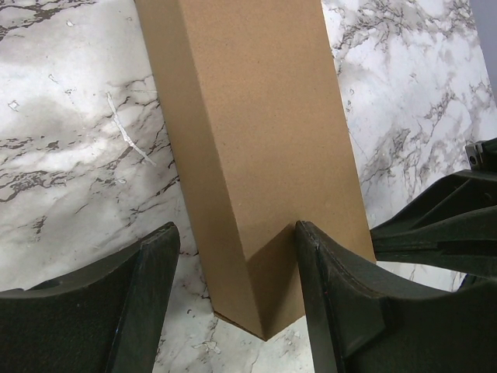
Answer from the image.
Along the approach direction, how far must the gripper still advance to reach the cardboard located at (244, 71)?
1) 2.8 inches
2) 1.9 inches
2
